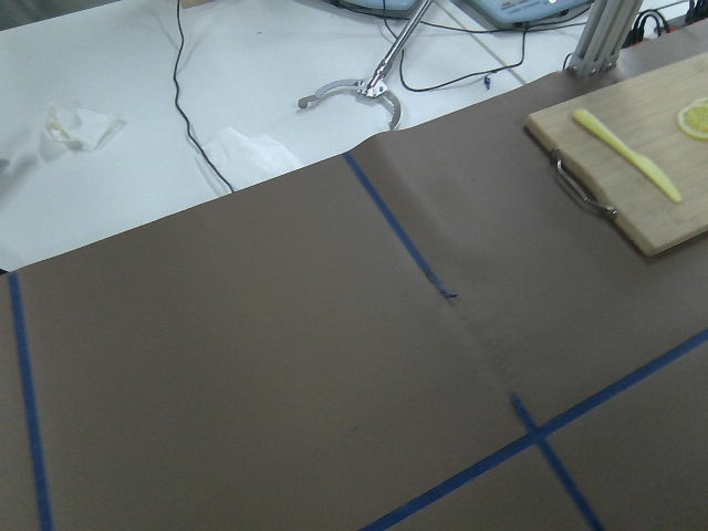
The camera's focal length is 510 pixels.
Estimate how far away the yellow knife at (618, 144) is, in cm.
62.7
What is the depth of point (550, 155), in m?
0.65
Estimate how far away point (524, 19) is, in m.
0.96
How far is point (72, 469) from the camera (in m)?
0.44
